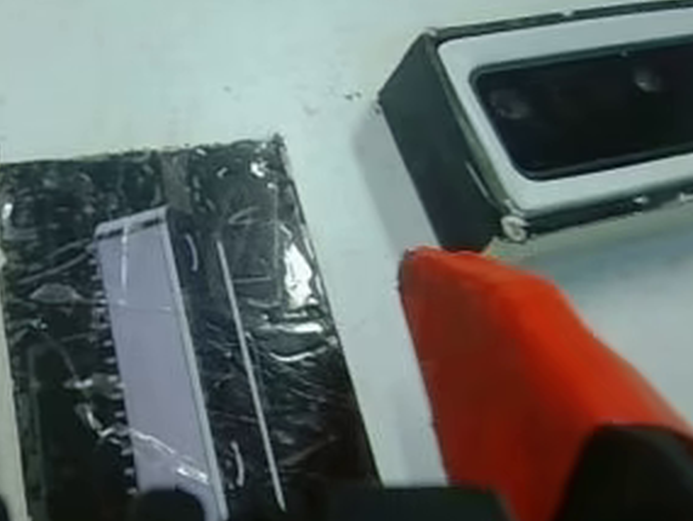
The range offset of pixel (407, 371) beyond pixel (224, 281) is 35 mm.
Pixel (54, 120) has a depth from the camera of 158 mm.
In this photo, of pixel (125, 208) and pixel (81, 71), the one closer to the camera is pixel (125, 208).
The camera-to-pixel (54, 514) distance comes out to 101 mm.
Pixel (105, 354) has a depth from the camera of 114 mm.
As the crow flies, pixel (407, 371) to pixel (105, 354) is 71 mm.
